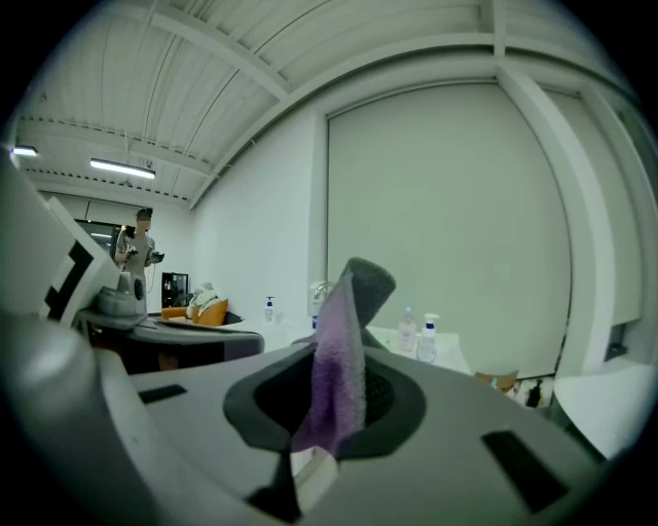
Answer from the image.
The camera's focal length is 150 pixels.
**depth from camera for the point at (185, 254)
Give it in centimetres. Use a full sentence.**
Seen from the camera, the point at (185, 254) lies at a depth of 280.9 centimetres.

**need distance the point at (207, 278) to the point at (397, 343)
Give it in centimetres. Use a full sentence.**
The point at (207, 278) and the point at (397, 343) sit about 250.5 centimetres from each other.

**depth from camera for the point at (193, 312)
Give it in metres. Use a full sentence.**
Relative to the camera, the point at (193, 312) sits at a depth of 1.531 metres.

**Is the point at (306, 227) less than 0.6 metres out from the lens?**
No.

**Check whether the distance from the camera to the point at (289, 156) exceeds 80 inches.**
No.

